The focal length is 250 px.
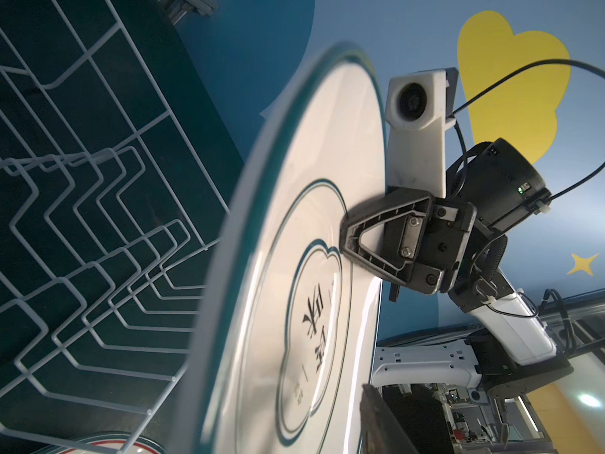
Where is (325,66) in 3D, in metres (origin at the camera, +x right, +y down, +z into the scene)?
(0.006, -0.036, 0.065)

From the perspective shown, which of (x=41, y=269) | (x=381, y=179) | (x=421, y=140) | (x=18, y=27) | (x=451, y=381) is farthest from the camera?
(x=451, y=381)

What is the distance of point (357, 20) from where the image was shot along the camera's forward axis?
1.866 feet

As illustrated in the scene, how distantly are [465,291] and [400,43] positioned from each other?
0.513 m

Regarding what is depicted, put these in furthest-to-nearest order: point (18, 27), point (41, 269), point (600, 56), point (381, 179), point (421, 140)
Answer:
point (600, 56), point (18, 27), point (41, 269), point (421, 140), point (381, 179)

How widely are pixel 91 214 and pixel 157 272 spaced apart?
3.64 inches

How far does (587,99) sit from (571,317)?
17.98 inches

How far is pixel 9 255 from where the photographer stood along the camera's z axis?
21.6 cm

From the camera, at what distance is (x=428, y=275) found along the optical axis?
0.179 metres

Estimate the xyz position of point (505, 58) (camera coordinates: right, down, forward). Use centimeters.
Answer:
(40.1, -30.7, 52.7)

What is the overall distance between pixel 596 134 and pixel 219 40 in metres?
0.826

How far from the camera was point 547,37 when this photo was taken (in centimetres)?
50.3

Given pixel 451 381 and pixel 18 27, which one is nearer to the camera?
pixel 18 27

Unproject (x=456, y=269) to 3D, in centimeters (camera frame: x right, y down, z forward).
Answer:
(11.4, 3.0, 18.3)

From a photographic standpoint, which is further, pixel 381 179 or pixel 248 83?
pixel 248 83

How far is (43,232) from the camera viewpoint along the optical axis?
242 millimetres

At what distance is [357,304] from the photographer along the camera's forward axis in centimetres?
16.4

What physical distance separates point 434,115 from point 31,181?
35.0 cm

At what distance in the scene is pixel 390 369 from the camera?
438 millimetres

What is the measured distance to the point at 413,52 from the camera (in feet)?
1.844

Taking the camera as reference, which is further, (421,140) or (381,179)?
(421,140)

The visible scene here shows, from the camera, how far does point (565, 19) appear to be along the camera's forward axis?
19.33 inches

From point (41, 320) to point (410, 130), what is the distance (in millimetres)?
331
